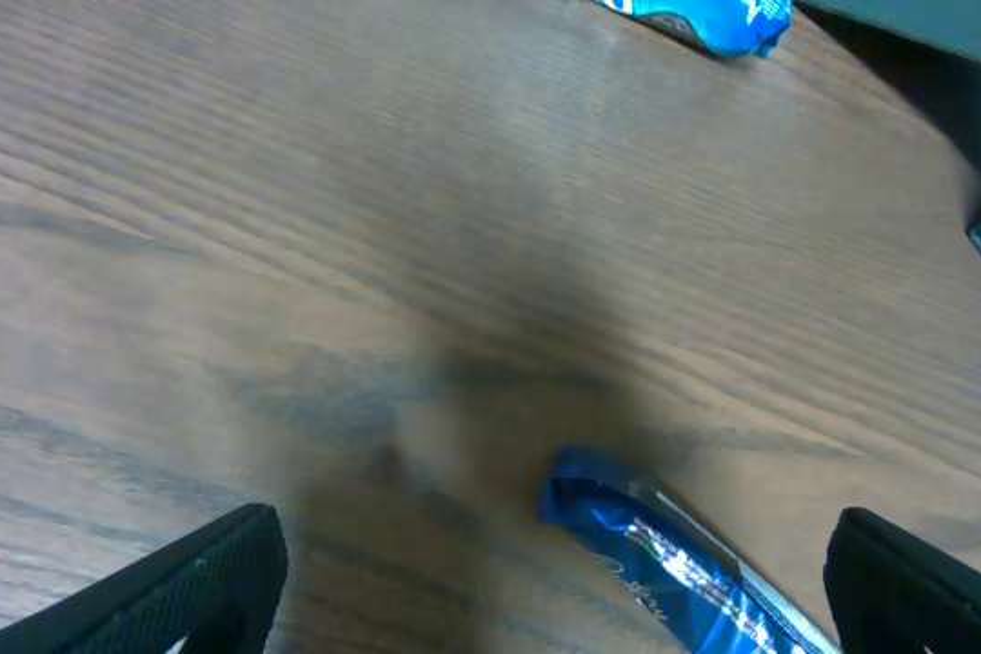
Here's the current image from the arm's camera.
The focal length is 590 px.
What's the distance to the dark blue wrapper from the camera position?
[A] 7.1 in [B] 11.1 in [C] 4.6 in [D] 17.2 in
Answer:
A
Calculate the gripper-frame translation, excluding approach, that aligns the gripper with the dark blue wrapper.
[A] 1.8 in to the right, 3.1 in up [B] 1.8 in to the left, 3.1 in up [C] 1.8 in to the right, 3.1 in down [D] 1.8 in to the left, 3.1 in down
Answer:
C
